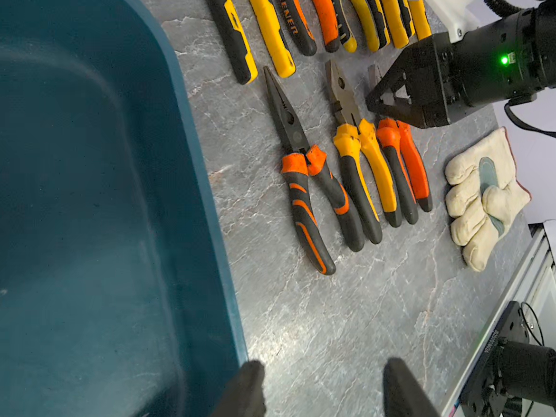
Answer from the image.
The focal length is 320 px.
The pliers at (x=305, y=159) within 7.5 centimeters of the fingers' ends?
no
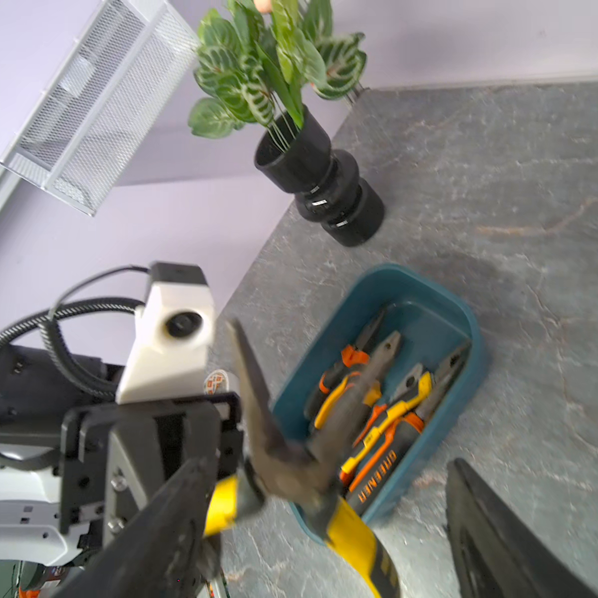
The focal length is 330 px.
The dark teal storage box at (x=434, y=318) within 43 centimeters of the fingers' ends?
yes
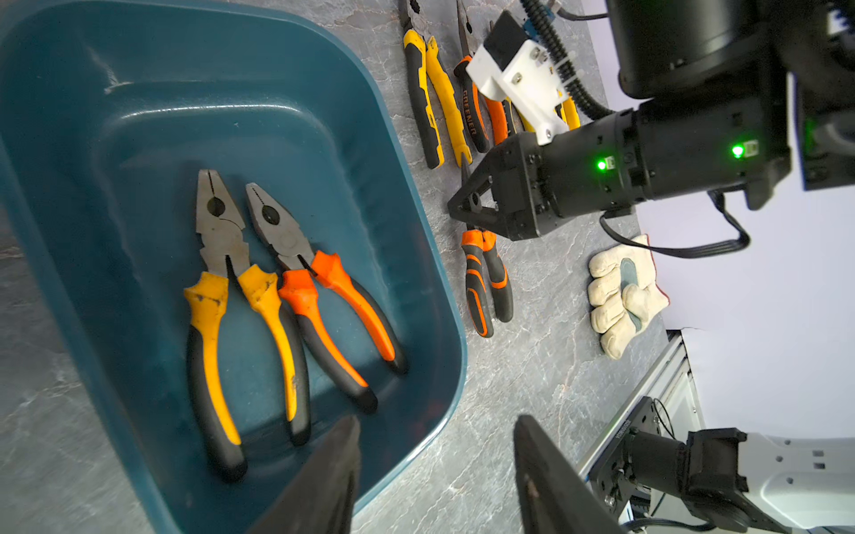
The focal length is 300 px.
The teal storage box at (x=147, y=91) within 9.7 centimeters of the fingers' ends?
no
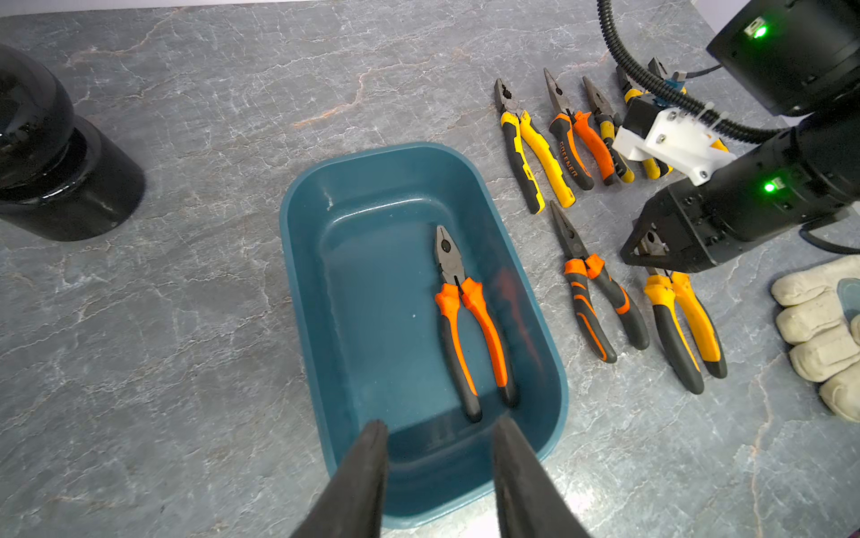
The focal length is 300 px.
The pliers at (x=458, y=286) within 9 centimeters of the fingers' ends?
no
